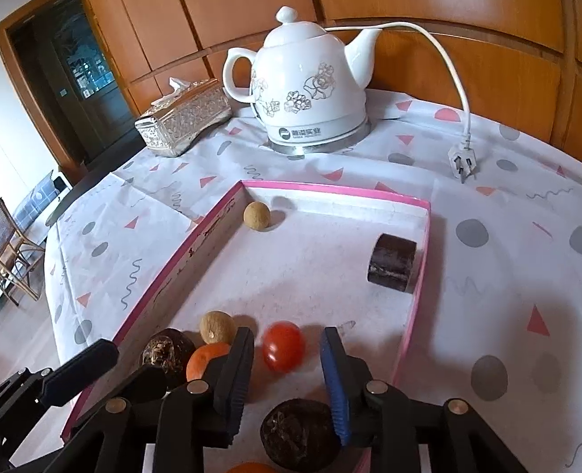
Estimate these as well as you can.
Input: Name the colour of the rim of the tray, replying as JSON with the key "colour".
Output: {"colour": "pink"}
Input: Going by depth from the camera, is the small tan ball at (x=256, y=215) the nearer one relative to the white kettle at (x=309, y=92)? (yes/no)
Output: yes
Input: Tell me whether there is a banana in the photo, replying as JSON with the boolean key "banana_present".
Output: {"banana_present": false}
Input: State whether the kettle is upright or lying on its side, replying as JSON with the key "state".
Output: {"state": "upright"}
